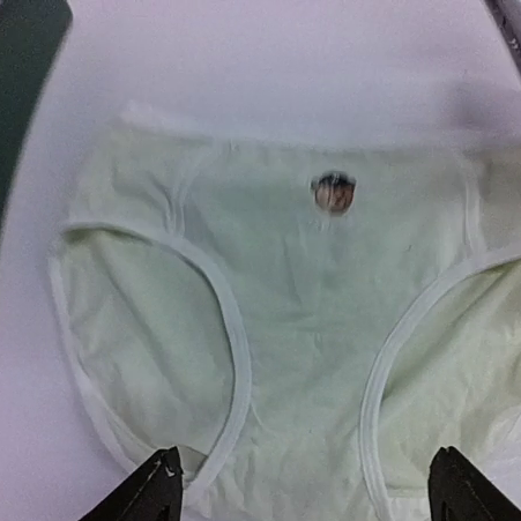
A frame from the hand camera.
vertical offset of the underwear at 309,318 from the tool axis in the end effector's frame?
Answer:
Down by 0.9 inches.
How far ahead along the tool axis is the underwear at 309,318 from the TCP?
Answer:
4.4 inches.
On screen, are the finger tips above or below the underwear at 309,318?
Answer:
Below.
